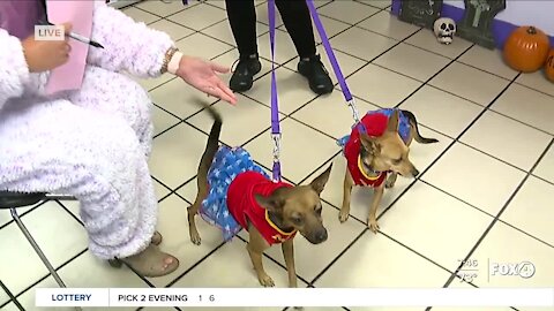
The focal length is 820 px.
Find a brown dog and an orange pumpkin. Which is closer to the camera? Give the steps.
Brown dog: pixel (255, 203), depth: about 231.5 cm
Orange pumpkin: pixel (526, 48), depth: about 340.5 cm
Compare the depths: 231.5 < 340.5
Closer to the camera: brown dog
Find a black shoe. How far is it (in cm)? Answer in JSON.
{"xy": [315, 75], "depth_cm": 331.7}
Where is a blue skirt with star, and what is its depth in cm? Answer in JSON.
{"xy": [221, 188], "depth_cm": 246.4}
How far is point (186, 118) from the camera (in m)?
3.21
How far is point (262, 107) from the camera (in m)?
3.25
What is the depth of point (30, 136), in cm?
207.1
